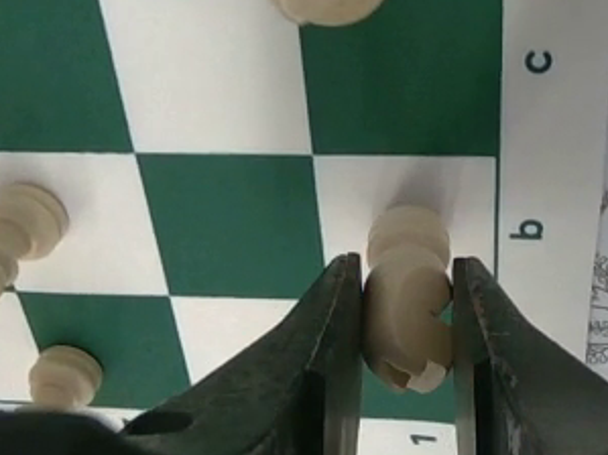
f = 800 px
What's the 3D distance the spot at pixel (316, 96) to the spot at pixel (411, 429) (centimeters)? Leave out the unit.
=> 9.2
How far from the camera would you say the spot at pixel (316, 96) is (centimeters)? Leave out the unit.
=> 15.4
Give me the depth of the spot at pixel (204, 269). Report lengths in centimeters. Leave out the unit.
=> 18.3
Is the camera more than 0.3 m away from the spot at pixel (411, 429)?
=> no
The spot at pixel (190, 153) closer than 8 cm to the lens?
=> no
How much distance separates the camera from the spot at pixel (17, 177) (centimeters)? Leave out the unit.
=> 17.8
